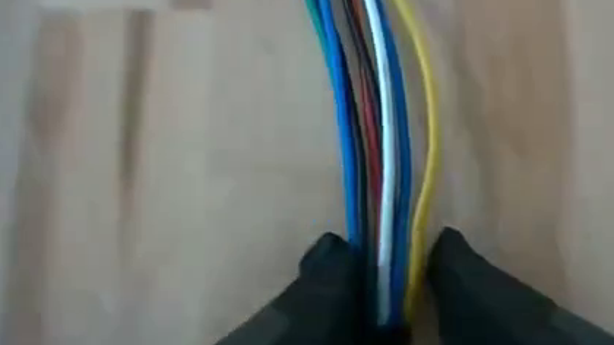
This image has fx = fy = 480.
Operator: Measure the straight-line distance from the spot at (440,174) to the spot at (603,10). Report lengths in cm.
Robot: 4.9 cm
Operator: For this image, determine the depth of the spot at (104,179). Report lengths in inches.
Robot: 3.7 in
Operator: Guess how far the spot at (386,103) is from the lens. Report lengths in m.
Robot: 0.088 m
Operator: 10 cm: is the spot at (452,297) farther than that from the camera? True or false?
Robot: false
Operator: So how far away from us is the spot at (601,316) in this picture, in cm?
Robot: 8.9 cm
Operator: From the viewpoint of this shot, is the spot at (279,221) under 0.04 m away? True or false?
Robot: false
